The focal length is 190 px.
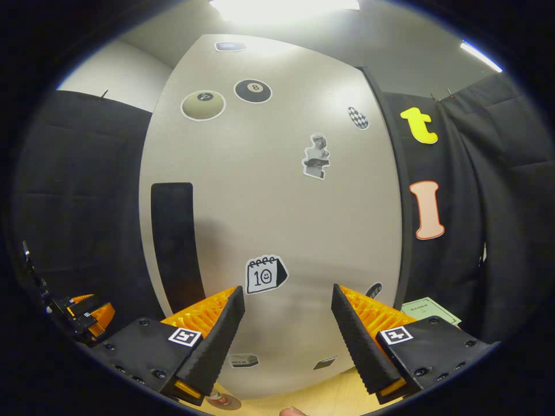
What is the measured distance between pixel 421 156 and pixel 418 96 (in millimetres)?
575

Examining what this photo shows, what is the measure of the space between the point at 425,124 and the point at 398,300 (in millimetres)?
1066

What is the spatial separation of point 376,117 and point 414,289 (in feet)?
2.81

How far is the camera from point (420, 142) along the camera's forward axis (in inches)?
27.76

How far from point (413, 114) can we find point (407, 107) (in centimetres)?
7.3

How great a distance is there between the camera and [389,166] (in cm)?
26.5

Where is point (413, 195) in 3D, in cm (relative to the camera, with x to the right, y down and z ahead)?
(62.4, -7.0, 68.7)

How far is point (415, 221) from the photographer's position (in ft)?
2.19

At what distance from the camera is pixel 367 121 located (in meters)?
0.26

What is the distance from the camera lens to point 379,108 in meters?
0.28

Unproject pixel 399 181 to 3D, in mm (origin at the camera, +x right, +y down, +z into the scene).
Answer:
(208, -53, 267)

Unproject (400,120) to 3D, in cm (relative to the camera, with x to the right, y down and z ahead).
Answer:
(67.5, -56.2, 75.4)

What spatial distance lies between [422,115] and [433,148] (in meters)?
0.27

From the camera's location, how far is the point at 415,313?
0.42m

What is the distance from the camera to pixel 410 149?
719 mm

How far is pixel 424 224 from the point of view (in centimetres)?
65.2

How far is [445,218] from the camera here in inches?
24.23
